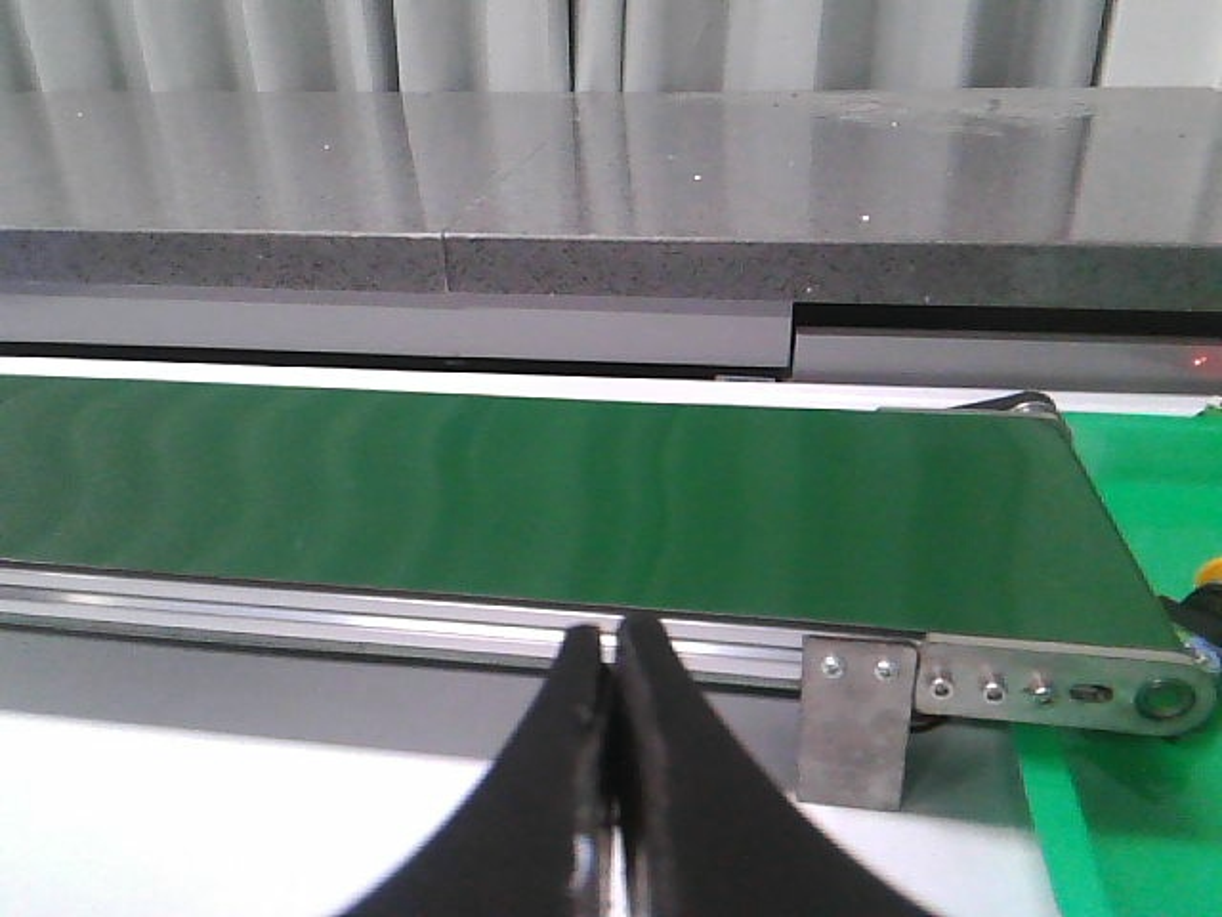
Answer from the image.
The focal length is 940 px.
width of the metal bracket (cm): 3.3
the metal bracket camera distance (cm): 30.0
depth reading for the green mat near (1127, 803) (cm): 31.2
